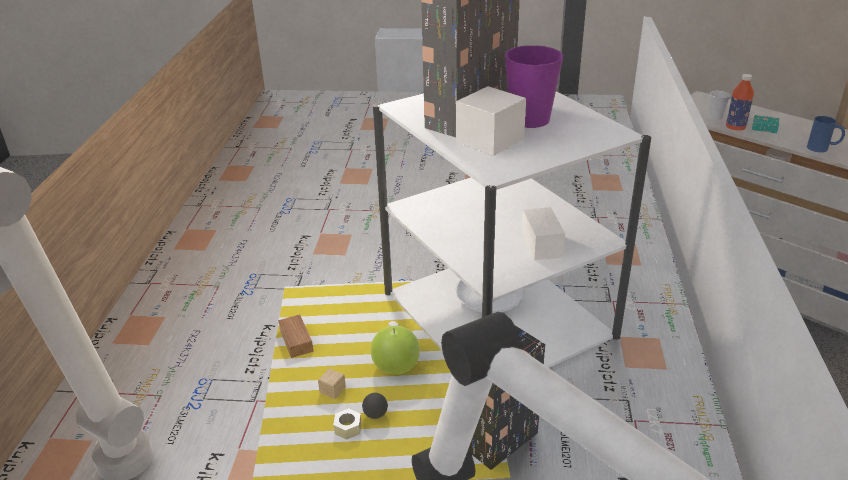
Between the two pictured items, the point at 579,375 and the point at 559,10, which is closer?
the point at 579,375

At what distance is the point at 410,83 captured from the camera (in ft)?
8.746

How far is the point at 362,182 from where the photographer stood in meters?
1.812

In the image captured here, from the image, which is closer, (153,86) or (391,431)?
(391,431)

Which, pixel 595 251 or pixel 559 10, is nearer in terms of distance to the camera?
pixel 595 251

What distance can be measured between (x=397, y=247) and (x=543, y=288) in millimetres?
322

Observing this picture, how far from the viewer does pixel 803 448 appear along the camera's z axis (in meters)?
0.946

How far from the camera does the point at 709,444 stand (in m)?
1.124

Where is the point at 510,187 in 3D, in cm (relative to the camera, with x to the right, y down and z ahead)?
(15.7, -9.5, 138.1)

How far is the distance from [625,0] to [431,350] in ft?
9.828

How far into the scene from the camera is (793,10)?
3.852 meters

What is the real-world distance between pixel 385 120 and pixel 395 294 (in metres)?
0.799

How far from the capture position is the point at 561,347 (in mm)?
1298

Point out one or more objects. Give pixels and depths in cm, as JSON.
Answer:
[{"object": "block", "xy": [295, 336], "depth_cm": 131.0}]

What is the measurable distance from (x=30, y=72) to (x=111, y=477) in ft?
10.991

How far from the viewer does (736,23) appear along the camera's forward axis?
3874 millimetres

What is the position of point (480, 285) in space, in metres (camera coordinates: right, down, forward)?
(0.084, 0.068, 1.137)

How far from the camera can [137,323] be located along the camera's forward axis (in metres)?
1.390
